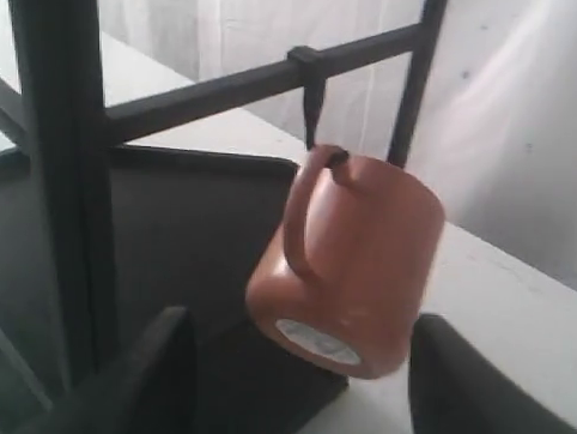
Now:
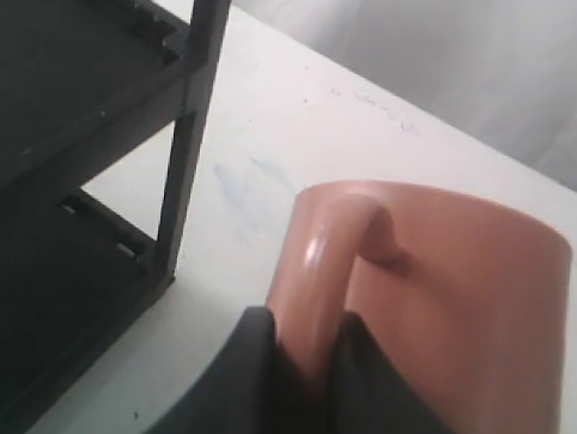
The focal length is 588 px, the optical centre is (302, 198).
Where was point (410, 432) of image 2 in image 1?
on the gripper
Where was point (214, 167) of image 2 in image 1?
hidden
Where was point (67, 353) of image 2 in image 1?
[279, 423]
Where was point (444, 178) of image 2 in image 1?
[565, 332]
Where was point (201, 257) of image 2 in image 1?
hidden
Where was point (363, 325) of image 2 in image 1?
on the gripper
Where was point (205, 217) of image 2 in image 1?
hidden
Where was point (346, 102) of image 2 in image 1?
[479, 266]
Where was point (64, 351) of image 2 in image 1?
[276, 422]
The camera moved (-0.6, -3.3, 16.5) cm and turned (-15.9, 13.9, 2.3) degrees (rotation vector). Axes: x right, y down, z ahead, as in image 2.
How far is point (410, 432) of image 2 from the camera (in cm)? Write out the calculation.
In image 1: it moves with the camera, so can't triangulate
Depth ~ 7.6 cm
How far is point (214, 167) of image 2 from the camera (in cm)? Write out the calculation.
In image 1: hidden, so can't triangulate
Depth ~ 44.2 cm
